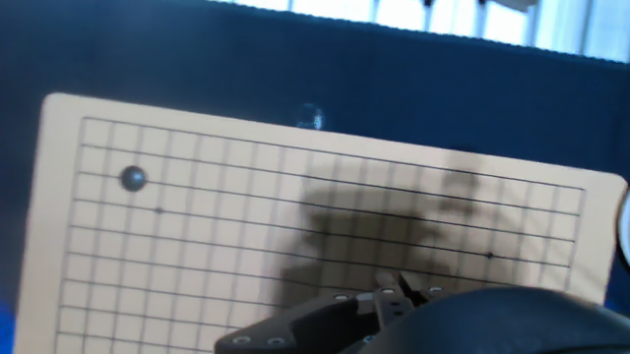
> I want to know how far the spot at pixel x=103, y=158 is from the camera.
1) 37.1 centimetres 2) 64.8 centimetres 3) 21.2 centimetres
1) 37.1 centimetres
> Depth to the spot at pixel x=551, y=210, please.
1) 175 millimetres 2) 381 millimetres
2) 381 millimetres
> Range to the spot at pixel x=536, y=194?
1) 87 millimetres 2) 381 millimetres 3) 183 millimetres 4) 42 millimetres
2) 381 millimetres
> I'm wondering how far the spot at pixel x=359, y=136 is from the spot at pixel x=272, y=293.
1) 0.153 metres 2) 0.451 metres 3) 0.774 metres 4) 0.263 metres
1) 0.153 metres
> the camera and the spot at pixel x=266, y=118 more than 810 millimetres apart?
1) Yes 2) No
2) No
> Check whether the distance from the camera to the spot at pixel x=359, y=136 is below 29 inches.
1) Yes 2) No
1) Yes
